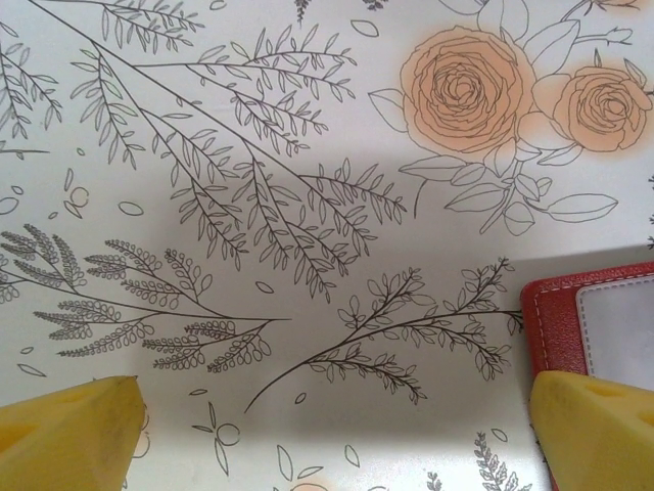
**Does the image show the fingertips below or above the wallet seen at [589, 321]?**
below

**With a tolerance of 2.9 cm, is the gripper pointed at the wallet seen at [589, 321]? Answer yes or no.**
no

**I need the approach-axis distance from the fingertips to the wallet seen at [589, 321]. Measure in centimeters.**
1.9

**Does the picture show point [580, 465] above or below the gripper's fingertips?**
below

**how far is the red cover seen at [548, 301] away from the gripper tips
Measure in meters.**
0.063

